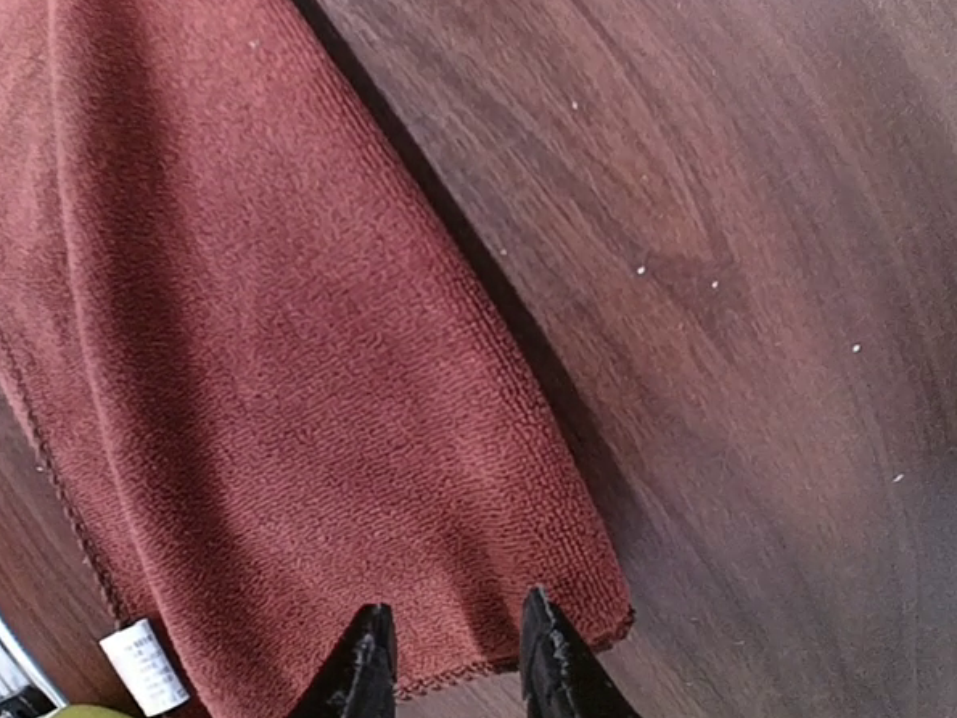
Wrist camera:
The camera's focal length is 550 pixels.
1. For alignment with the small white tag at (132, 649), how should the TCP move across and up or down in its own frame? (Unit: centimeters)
9.2cm left, 4.3cm down.
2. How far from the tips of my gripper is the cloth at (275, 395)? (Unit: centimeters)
6.3cm.
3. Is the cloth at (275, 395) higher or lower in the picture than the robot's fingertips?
Higher.
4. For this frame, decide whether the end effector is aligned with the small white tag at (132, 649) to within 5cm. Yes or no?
No.
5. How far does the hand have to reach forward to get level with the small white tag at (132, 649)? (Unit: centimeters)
1.1cm.
